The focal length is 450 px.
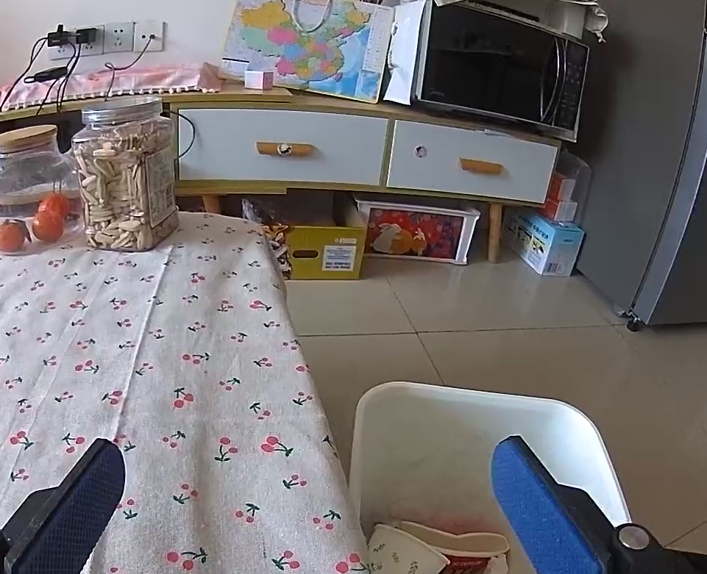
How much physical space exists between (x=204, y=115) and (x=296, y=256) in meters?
0.374

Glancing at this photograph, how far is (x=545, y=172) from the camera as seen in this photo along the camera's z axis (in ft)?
3.692

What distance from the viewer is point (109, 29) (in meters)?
0.941

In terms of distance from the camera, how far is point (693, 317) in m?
1.053

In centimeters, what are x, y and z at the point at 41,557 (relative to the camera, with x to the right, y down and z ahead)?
(-5.4, 4.7, 5.5)

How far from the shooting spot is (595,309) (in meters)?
1.128

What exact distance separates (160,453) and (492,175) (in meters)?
1.063

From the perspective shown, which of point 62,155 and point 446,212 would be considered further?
point 446,212

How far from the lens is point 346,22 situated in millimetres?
1027

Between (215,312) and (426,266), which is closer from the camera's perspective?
(215,312)

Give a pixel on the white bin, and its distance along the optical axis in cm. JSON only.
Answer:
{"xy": [591, 427], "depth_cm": 35.1}

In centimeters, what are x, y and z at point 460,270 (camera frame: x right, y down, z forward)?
(28.8, -4.5, 119.6)

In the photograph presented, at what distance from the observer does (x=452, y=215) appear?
1175 millimetres

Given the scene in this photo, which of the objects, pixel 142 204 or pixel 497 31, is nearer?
pixel 142 204

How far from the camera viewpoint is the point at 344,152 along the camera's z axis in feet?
3.279

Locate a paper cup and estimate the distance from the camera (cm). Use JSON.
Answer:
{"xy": [403, 563], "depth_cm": 32.5}

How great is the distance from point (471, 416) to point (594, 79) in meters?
1.196

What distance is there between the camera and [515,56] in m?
0.917

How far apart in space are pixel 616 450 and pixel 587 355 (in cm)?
29.0
